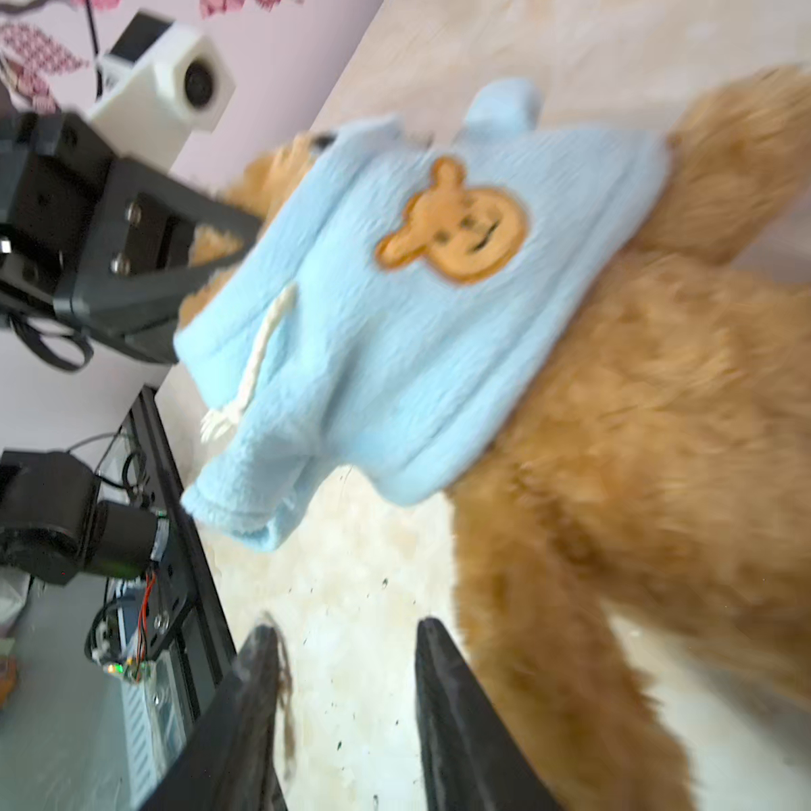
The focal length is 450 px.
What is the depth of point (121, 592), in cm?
47.0
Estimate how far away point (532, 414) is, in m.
0.118
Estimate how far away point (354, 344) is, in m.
0.121
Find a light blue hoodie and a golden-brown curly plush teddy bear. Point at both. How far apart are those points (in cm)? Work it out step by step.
Light blue hoodie: at (432, 297), depth: about 11.7 cm
Golden-brown curly plush teddy bear: at (743, 474), depth: about 9.3 cm
Gap in the image plane: about 7.0 cm
Depth gap = 11.7 - 9.3 = 2.4 cm
Total distance = sqrt(gap in the image plane^2 + depth gap^2) = sqrt(7.0^2 + 2.4^2) = 7.4 cm
